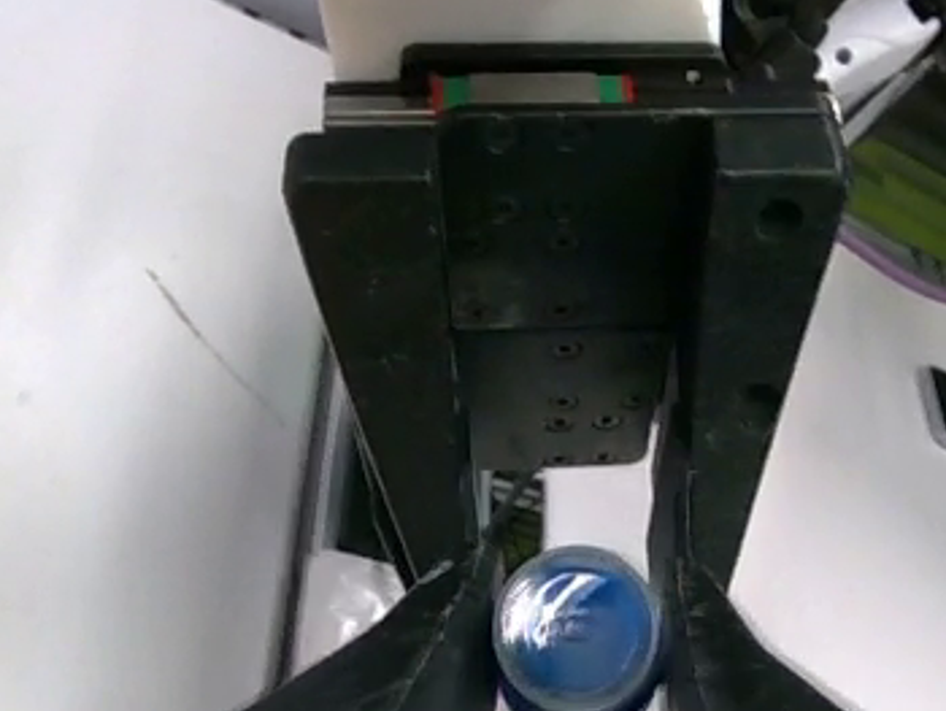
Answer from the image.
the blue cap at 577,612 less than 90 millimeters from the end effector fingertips yep
